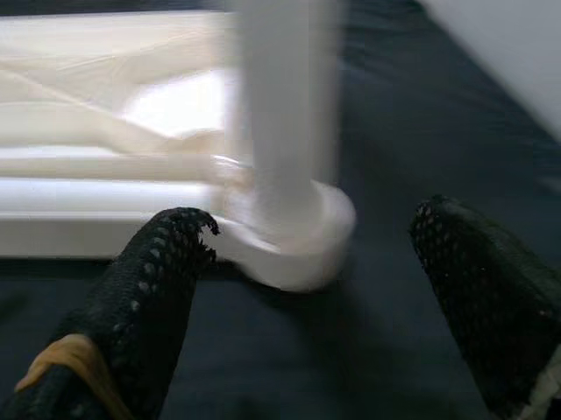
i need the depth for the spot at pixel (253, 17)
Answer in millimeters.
100 mm
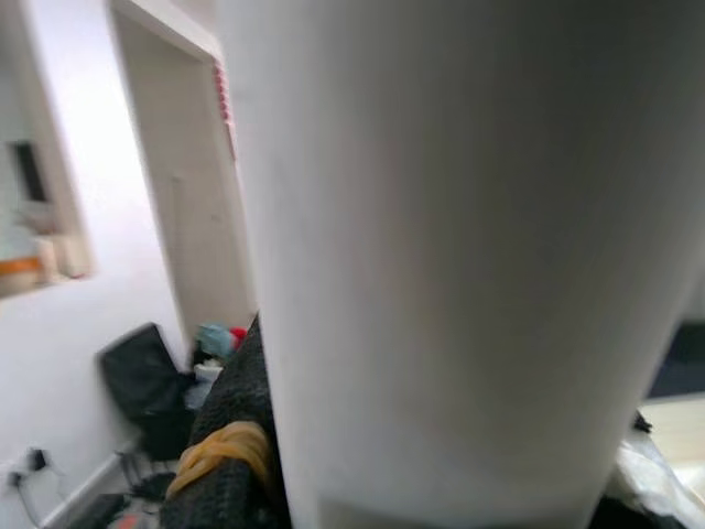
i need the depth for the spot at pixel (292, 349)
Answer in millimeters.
61 mm
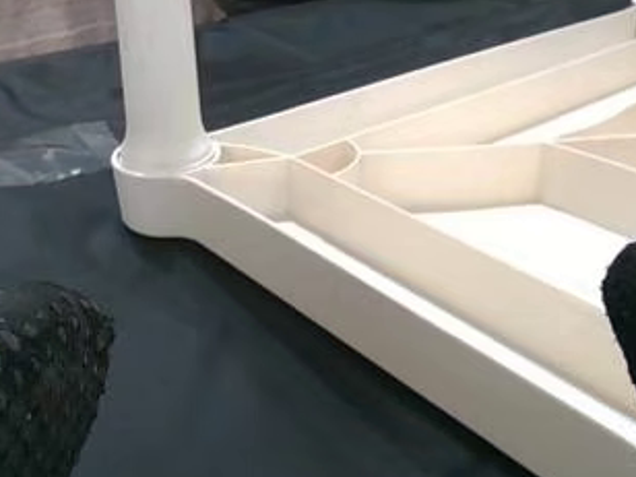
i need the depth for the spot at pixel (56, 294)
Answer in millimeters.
93 mm
